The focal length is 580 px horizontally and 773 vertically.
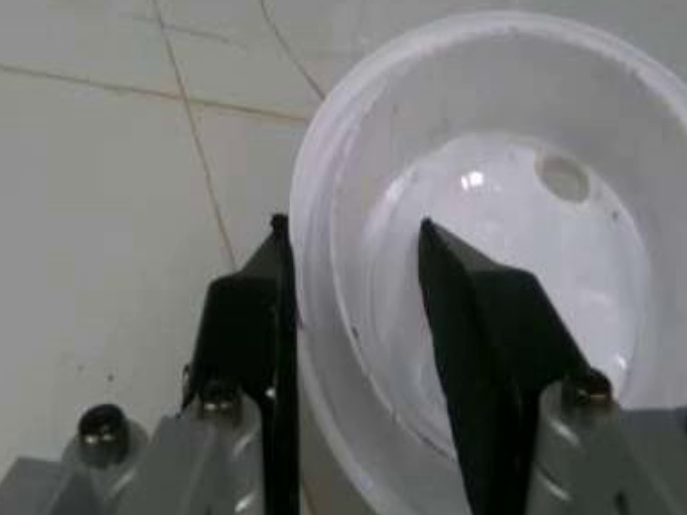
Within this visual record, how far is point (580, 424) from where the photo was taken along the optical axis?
0.294ft

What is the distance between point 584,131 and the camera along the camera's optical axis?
0.19 metres

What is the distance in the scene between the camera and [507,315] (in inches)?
4.32

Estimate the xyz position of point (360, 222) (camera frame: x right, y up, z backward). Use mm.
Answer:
(4, 8, -175)

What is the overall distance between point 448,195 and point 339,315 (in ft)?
0.17

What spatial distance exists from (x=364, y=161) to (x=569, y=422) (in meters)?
0.10

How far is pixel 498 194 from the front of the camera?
0.617 ft

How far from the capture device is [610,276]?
0.18 meters

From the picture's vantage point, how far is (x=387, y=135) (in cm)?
17.8

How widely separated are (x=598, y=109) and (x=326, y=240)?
89mm

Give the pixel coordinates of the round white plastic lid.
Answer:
(544,263)

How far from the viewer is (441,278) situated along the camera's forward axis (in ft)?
0.44

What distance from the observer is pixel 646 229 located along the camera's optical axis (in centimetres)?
18.3

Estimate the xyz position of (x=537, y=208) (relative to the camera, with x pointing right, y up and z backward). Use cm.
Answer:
(6.0, 1.1, -18.8)
